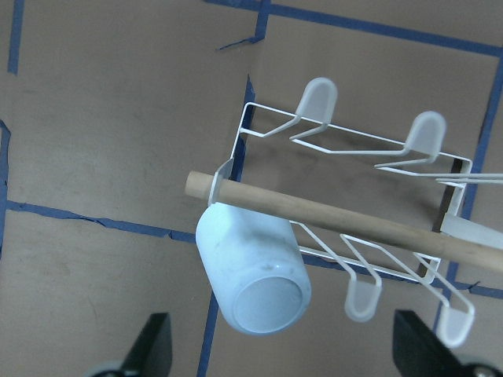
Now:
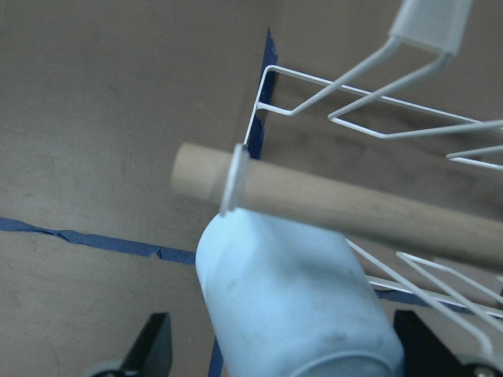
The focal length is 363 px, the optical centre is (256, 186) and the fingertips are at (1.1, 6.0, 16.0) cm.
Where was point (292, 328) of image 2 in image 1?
[246, 264]
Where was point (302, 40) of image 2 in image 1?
[273, 83]
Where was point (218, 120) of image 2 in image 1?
[212, 139]
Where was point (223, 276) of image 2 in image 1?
[212, 241]
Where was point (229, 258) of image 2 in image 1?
[216, 231]
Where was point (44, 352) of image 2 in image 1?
[86, 307]
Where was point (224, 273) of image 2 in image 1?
[212, 240]
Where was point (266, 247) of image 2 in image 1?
[236, 224]
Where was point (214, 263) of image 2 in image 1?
[206, 234]
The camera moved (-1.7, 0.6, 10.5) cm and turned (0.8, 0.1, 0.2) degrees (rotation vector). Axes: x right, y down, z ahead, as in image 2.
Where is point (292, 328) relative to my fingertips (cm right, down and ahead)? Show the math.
Match in image 1: (246, 264)
Lens distortion: small
Without the rotation = (246, 264) rotated by (-0.8, -0.1, -0.2) degrees = (246, 269)
Parallax in y = 269 - 328 = -59 px
Pixels from centre = 269 - 186 = 83 px
Depth = (focal length · move down - pixels from centre · move ahead) / parallax = (363 · 0.6 - 83 · 10.5) / (-59) = (217.8 - 871.5) / (-59) = -653.7 / (-59) = 11.1 cm
Right of the camera = (x - centre x) · depth / focal length = (292 - 256) · 11.1 / 363 = 1.1 cm
Down from the camera = (y - centre y) · depth / focal length = (328 - 186) · 11.1 / 363 = 4.3 cm
From the fingertips = (right, down, depth) - fingertips = (1.1, 4.3, 11.1) - (1.1, 6.0, 16.0) = (0.0, -1.7, -4.9) cm
Between the fingers? no
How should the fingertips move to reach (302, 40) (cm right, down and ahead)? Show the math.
Match in image 1: (273, 83)
Lens distortion: small
Without the rotation = (273, 83) rotated by (-0.8, -0.1, -0.2) degrees = (272, 88)
Parallax in y = 88 - 40 = 48 px
Pixels from centre = 88 - 186 = -98 px
Depth = (focal length · move down - pixels from centre · move ahead) / parallax = (363 · 0.6 - (-98) · 10.5) / 48 = (217.8 - (-1029)) / 48 = 1246.8 / 48 = 26.0 cm
Right of the camera = (x - centre x) · depth / focal length = (302 - 256) · 26.0 / 363 = 3.3 cm
Down from the camera = (y - centre y) · depth / focal length = (40 - 186) · 26.0 / 363 = -10.5 cm
From the fingertips = (right, down, depth) - fingertips = (3.3, -10.5, 26.0) - (1.1, 6.0, 16.0) = (2.2, -16.5, 10.0) cm
Between the fingers? no
